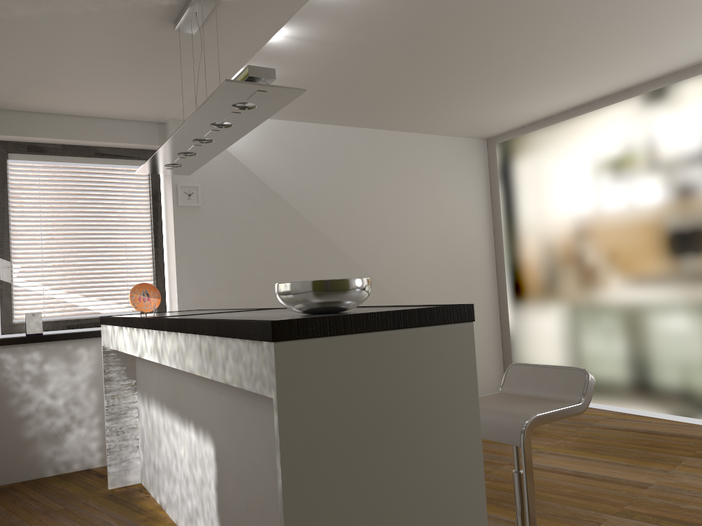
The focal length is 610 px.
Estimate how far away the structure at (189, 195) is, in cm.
492.1
